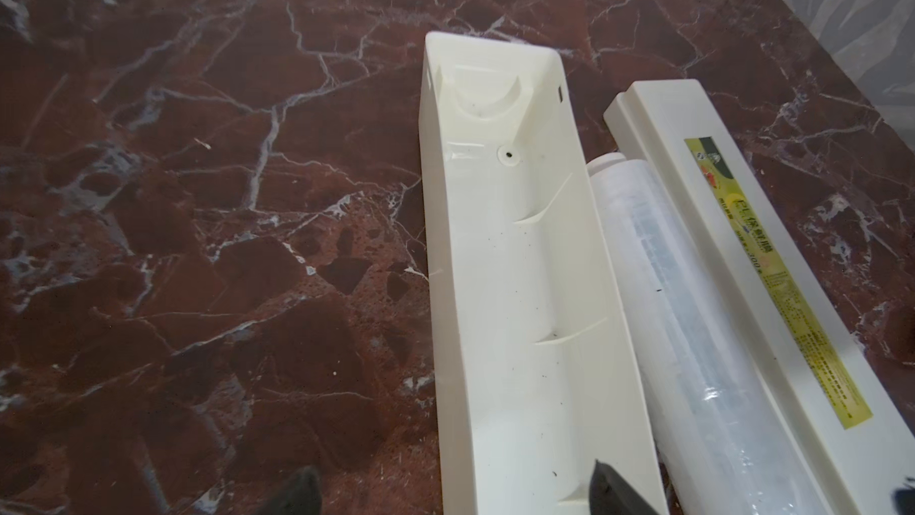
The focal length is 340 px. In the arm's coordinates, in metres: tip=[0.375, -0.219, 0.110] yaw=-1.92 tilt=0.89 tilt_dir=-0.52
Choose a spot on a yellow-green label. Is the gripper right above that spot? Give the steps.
Yellow-green label: pixel (853, 411)
Going straight down, the gripper lands at: (416, 465)
Gap right in the picture ~ 0.274 m
Gap up in the picture ~ 0.025 m
Picture right, in the arm's axes = (cos(yaw), sin(yaw)) = (cos(-1.92), sin(-1.92)) = (-0.342, -0.940)
Picture up, in the arm's axes = (-sin(yaw), cos(yaw)) = (0.940, -0.342)
Move = gap right * picture right + gap up * picture up = 0.274 * (-0.342, -0.940) + 0.025 * (0.940, -0.342) = (-0.070, -0.266) m
Goal = tip + move = (0.375, -0.219) + (-0.070, -0.266) = (0.305, -0.485) m
Length of the move = sqrt((-0.070)**2 + (-0.266)**2) = 0.275 m
Lined up (within 0.02 m)? 0.275 >= 0.02, so no
